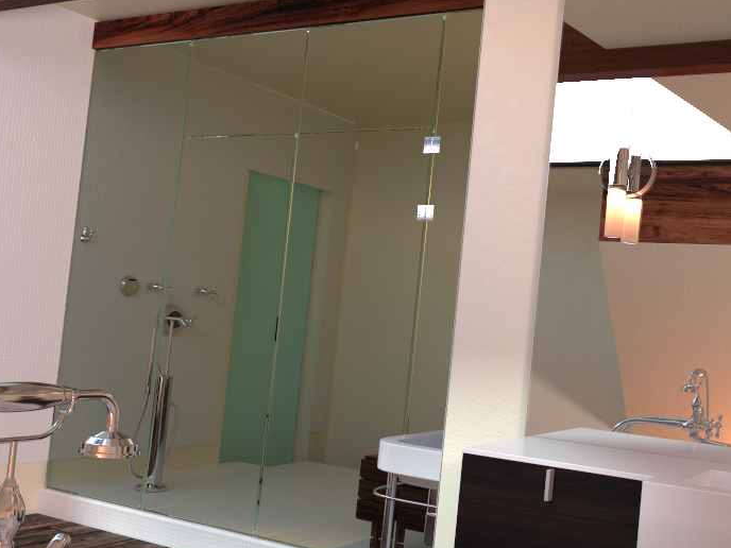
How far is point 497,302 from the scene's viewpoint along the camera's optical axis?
7.90 feet

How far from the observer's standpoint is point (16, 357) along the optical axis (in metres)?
4.62

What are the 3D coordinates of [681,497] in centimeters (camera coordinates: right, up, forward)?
(58, -41, 168)

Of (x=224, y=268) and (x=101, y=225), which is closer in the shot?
(x=224, y=268)

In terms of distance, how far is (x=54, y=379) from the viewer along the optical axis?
4.82m

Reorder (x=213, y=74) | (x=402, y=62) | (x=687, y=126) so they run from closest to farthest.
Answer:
(x=687, y=126) < (x=402, y=62) < (x=213, y=74)

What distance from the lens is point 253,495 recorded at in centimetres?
410

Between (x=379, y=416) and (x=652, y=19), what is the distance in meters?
2.04

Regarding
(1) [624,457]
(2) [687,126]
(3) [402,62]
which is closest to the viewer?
(1) [624,457]

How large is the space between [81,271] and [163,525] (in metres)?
1.35

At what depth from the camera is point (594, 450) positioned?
6.94 ft

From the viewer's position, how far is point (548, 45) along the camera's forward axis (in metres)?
2.42

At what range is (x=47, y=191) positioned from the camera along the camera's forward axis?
4.72m

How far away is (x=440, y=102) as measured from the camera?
149 inches

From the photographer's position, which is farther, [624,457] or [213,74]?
[213,74]

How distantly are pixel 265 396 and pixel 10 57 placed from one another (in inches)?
79.6

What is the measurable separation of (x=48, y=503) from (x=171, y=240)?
1.49 m

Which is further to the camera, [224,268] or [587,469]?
[224,268]

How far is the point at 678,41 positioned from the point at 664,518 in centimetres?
115

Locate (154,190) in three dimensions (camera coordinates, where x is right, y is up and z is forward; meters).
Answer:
(-1.01, 0.40, 4.59)

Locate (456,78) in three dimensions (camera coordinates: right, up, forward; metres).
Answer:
(0.36, 0.78, 3.76)

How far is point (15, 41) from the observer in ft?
14.9

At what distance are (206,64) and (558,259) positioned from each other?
2.69m
